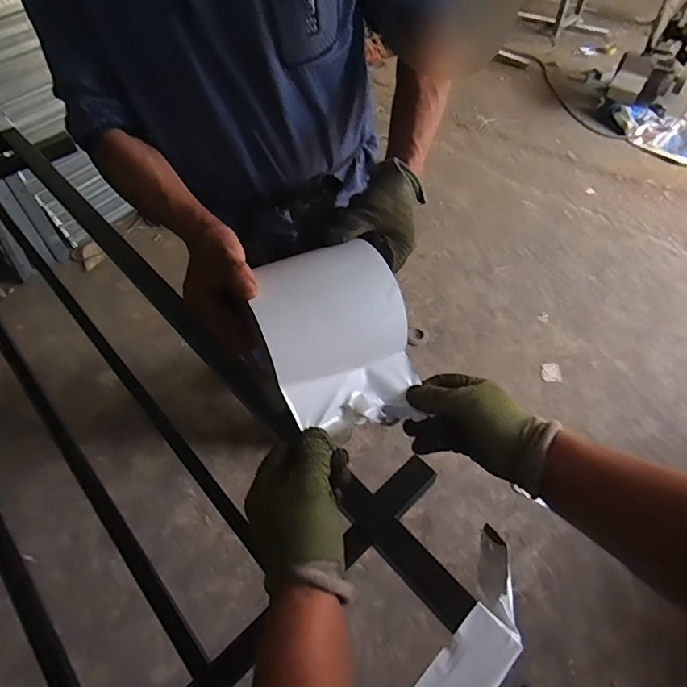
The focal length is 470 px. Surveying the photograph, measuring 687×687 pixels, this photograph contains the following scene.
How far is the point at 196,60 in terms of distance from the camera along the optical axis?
21.09 inches

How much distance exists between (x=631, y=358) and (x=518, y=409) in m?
1.473

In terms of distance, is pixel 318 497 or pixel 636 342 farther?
pixel 636 342

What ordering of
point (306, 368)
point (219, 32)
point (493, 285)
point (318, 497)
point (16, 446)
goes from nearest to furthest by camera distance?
point (318, 497), point (306, 368), point (219, 32), point (16, 446), point (493, 285)

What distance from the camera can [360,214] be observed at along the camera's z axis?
20.28 inches

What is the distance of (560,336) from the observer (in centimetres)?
172.4

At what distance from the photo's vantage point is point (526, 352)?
167.7 cm

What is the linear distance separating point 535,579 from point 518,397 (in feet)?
1.902

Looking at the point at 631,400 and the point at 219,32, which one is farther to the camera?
the point at 631,400

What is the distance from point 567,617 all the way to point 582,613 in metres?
0.043

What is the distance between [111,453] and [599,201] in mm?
2232

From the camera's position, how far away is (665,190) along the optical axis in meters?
2.196

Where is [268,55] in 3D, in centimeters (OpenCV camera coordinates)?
(-8.6, -33.0, 53.3)

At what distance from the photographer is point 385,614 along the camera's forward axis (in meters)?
1.237

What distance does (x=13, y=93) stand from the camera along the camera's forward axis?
5.387ft

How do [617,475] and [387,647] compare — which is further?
[387,647]

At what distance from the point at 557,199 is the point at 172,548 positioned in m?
2.095

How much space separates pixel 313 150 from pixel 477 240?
151.2 centimetres

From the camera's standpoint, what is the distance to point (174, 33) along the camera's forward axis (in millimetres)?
520

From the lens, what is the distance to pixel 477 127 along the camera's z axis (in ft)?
8.089

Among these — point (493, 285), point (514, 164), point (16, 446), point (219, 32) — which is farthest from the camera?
point (514, 164)

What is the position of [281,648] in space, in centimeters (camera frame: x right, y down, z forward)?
(-4.5, 22.2, 34.0)

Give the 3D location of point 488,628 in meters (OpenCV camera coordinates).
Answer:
(0.157, 0.309, 0.505)
